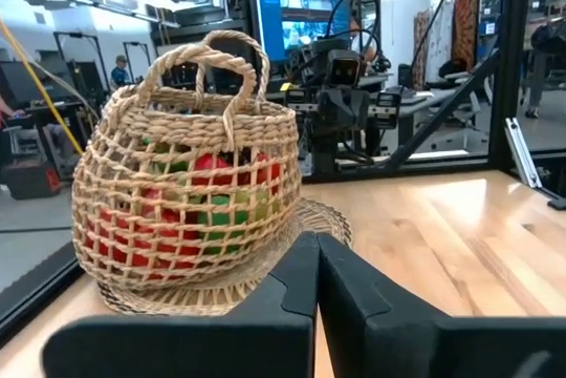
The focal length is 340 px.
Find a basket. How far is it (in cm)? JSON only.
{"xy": [154, 242], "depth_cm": 35.9}
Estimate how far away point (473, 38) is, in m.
4.019
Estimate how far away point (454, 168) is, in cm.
70.9
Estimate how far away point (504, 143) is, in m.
0.670
